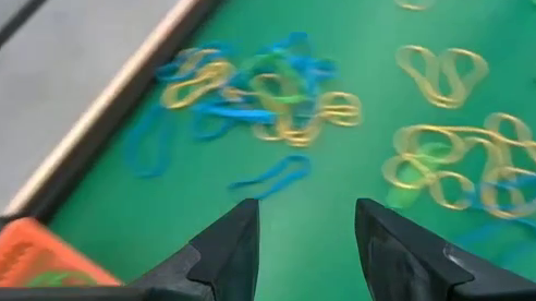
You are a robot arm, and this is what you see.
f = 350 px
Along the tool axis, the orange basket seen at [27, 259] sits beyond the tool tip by 0.13 metres.
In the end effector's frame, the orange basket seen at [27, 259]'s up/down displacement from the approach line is 0.11 metres down.
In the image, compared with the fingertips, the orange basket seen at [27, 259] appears lower.
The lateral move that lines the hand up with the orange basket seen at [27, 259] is 0.20 metres left.
